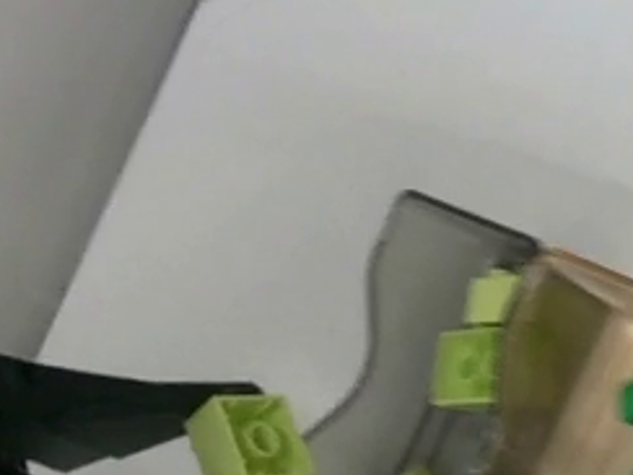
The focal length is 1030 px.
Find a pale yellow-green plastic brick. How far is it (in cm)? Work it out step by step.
Pixel: (245, 437)
Edges: (193, 450), (298, 433)
Apparent span = √((298 − 193)² + (450 − 433)²) = 106 px
Actual span ≈ 3.5 cm
Depth = focal length × actual span / apparent span = 1030 × 3.5 / 106 = 34.0 cm
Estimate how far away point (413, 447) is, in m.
0.47
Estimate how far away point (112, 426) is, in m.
0.33
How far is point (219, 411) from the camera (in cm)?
33.1
